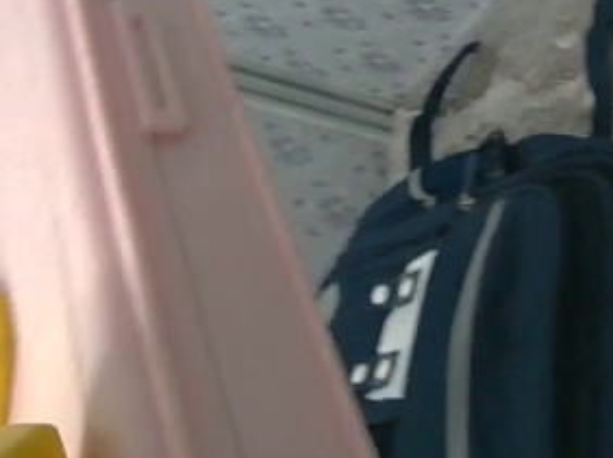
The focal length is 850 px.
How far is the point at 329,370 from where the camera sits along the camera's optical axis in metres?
0.106

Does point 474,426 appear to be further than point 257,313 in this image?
Yes

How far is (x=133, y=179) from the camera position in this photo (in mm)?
113

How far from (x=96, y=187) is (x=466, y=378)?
0.318 m

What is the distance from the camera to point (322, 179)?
957mm

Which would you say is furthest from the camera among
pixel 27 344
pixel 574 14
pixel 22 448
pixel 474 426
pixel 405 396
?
pixel 574 14

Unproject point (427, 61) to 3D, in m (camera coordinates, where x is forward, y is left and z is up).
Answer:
(0.892, -0.128, 0.178)

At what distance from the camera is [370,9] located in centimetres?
82.0

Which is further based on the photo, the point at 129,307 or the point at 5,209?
the point at 5,209

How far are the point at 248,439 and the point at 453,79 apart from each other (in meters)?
0.735

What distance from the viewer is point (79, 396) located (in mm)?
107

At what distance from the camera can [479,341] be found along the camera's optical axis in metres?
0.407

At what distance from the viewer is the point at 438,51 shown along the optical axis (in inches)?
34.27

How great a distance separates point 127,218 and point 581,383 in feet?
0.944

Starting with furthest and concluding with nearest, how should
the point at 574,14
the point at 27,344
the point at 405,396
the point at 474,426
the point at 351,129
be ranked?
1. the point at 351,129
2. the point at 574,14
3. the point at 405,396
4. the point at 474,426
5. the point at 27,344

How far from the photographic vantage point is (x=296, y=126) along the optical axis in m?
0.964

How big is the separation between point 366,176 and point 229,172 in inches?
33.88

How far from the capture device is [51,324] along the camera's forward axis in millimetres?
118

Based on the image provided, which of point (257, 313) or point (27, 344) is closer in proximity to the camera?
point (257, 313)

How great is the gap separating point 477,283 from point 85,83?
327 millimetres

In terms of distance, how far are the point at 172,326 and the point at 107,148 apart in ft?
0.088

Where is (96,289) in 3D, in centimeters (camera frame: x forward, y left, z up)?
(10.7, 2.4, -0.7)

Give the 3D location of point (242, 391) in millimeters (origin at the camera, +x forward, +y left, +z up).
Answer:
(101, 7, -18)
